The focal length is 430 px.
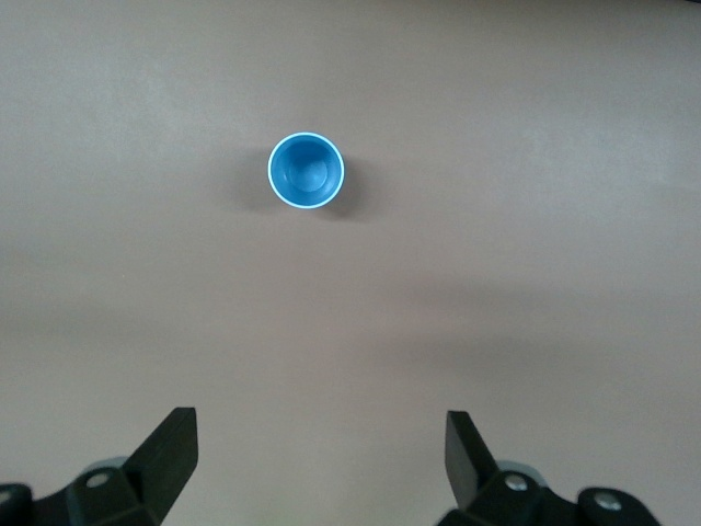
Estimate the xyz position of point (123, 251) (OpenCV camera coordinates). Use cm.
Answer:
(-30.0, -1.7, 54.9)

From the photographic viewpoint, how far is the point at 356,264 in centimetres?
56.8

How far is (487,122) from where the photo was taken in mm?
541

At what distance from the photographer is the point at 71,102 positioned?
0.512 metres

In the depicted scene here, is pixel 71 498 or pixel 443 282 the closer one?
pixel 71 498

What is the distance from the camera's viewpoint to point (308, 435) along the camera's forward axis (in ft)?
1.998

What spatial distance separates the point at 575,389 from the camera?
24.18 inches

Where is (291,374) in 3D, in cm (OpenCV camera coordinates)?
(-8.6, 15.3, 59.1)

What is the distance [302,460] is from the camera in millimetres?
616

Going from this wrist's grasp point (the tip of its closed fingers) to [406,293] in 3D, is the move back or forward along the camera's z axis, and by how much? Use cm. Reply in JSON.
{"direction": "forward", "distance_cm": 41.5}

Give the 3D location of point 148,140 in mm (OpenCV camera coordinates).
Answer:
(-255, -154, 525)

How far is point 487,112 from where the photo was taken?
0.539 m

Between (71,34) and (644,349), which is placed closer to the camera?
(71,34)

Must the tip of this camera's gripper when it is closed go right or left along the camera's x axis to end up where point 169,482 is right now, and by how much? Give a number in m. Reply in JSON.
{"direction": "left", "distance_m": 0.045}

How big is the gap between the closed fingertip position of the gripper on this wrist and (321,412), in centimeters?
46.7

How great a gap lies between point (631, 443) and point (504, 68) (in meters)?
0.573

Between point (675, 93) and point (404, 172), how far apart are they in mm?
365

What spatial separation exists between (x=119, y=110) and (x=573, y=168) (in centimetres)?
58.2

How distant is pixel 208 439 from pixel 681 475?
2.343 ft

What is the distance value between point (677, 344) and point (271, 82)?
2.199 feet

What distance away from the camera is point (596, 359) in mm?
608

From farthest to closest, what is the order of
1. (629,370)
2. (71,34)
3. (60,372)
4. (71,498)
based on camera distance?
1. (629,370)
2. (60,372)
3. (71,34)
4. (71,498)

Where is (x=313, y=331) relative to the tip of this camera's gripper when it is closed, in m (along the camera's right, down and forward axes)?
(-0.043, 0.032, 0.418)

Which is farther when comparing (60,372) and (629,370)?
(629,370)

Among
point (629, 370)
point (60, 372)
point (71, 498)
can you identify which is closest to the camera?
point (71, 498)

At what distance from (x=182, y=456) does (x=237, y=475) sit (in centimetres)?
54.9

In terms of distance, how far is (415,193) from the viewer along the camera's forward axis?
555 millimetres
